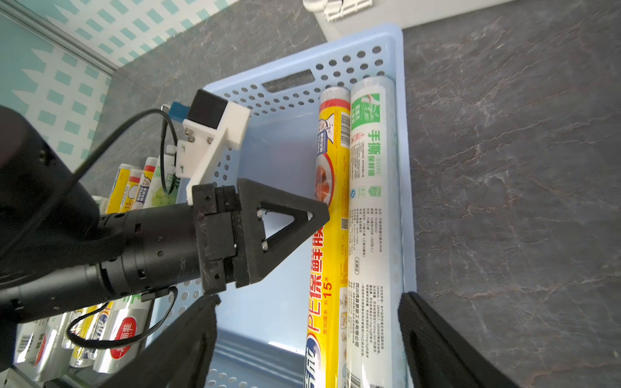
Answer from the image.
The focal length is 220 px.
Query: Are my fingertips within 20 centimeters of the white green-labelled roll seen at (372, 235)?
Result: yes
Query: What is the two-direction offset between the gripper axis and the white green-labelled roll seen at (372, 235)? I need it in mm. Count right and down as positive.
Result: (57, 31)
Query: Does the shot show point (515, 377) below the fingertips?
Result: yes
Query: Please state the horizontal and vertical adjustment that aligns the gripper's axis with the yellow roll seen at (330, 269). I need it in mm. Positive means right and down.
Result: (23, 70)
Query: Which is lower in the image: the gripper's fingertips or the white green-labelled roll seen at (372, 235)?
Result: the gripper's fingertips
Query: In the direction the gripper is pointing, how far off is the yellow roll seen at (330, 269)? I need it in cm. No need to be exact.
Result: 9
